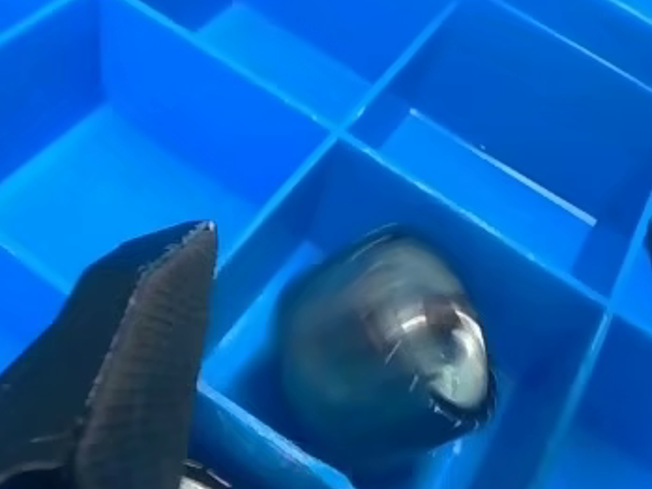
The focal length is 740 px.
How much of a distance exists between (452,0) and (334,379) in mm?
91

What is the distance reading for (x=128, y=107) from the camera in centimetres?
16.4

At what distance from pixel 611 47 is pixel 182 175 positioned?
97 millimetres

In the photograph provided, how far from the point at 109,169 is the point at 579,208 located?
11.1 cm

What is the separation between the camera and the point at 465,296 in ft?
0.413

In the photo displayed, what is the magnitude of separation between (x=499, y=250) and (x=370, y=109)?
0.124 ft

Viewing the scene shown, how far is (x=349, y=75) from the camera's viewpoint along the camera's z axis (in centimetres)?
18.8

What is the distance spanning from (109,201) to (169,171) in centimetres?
1.5

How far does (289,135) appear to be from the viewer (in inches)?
5.70

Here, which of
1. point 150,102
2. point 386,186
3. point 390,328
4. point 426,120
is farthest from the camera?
point 426,120

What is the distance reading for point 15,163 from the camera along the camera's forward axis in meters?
0.155

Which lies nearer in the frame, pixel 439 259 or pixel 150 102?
pixel 439 259

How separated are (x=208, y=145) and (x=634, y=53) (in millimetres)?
92

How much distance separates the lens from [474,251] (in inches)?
5.41

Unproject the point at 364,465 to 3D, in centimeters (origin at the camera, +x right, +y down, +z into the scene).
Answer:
(0.7, 3.7, 12.9)

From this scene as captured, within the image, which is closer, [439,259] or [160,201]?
[439,259]

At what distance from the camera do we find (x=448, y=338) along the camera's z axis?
4.62 inches

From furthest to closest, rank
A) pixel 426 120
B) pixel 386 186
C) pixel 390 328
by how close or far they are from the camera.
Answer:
pixel 426 120 → pixel 386 186 → pixel 390 328

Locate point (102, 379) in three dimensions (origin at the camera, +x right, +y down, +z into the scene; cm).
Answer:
(-2.0, 1.2, 6.7)

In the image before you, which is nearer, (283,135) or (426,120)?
(283,135)

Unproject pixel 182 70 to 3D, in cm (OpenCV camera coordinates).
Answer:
(-2.9, -3.6, 14.8)

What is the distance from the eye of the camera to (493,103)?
6.79 inches

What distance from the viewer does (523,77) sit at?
16.4cm
